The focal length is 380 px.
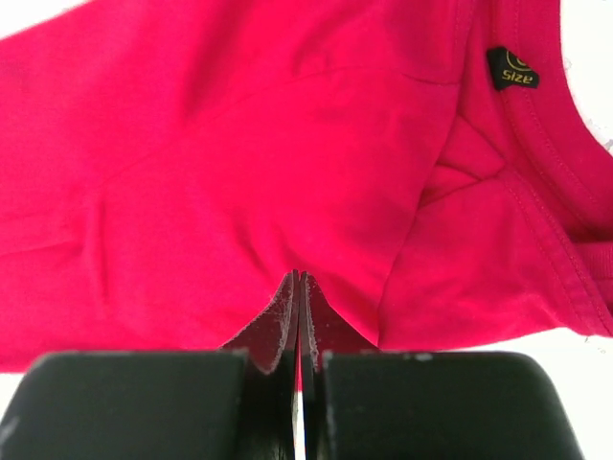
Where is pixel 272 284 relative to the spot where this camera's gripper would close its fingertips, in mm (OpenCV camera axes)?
(-15, 7, 48)

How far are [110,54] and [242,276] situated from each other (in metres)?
0.130

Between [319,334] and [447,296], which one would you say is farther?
[447,296]

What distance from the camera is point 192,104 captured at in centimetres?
17.9

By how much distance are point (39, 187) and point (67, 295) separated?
71 millimetres

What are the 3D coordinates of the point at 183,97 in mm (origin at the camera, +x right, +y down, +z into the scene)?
(-58, -64, 179)

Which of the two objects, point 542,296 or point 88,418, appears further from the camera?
point 542,296

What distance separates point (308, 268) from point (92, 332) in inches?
6.28

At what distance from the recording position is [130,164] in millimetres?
197

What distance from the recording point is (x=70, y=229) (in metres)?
0.221

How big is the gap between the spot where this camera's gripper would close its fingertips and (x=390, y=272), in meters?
0.053

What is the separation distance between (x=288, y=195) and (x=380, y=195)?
0.144 ft

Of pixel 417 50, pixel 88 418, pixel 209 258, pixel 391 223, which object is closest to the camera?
pixel 88 418

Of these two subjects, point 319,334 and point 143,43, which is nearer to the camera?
point 319,334

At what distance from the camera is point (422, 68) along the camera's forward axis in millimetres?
148

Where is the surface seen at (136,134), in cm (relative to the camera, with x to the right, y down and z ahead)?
(-8.6, -4.9, 19.1)

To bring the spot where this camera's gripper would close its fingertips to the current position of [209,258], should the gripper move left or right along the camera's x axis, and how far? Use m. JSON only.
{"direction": "left", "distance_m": 0.050}

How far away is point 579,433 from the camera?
0.177m

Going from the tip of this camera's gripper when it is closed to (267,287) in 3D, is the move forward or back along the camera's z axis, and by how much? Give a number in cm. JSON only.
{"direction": "forward", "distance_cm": 5.0}

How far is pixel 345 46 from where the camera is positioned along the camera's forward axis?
0.155 meters

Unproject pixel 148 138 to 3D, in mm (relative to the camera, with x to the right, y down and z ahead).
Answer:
(-79, -47, 190)

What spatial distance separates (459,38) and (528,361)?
0.470ft

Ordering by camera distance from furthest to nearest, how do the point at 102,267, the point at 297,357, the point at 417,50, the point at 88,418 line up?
the point at 102,267 → the point at 417,50 → the point at 297,357 → the point at 88,418

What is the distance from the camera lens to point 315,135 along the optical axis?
0.559ft

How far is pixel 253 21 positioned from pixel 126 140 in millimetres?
89

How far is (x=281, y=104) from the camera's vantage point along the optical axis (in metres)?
0.170

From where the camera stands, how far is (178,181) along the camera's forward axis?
0.193m
